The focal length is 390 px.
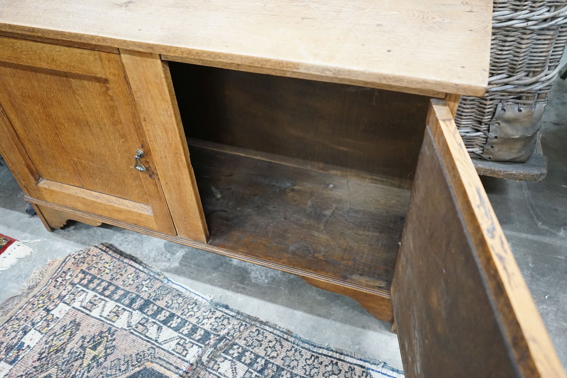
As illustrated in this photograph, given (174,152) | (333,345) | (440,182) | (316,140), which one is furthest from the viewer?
(316,140)

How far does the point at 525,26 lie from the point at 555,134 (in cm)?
109

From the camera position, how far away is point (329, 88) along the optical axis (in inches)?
54.7

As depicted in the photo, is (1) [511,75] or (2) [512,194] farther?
(2) [512,194]

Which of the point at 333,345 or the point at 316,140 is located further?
the point at 316,140

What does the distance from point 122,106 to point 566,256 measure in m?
1.56

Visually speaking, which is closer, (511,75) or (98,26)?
(98,26)

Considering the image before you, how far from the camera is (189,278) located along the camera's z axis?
144 cm

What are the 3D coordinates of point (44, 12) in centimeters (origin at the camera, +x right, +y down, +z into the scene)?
(-57, -42, 95)

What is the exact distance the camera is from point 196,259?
1508 millimetres

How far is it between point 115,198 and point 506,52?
1282 mm

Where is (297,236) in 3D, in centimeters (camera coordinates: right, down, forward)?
(5, 16, 131)

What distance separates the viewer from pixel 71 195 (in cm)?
134

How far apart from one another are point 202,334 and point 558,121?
6.48 ft

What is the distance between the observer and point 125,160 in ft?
3.77

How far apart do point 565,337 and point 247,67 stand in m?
1.24

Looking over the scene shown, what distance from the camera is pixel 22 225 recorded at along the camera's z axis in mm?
1655

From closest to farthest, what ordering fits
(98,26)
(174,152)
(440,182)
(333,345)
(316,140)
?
(440,182), (98,26), (174,152), (333,345), (316,140)

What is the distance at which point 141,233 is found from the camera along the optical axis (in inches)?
55.8

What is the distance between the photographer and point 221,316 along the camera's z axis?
1.32m

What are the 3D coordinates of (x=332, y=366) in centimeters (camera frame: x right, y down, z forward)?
(15, 53, 119)

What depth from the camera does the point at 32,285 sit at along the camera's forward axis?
1.41 m

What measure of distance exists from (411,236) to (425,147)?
0.21 m
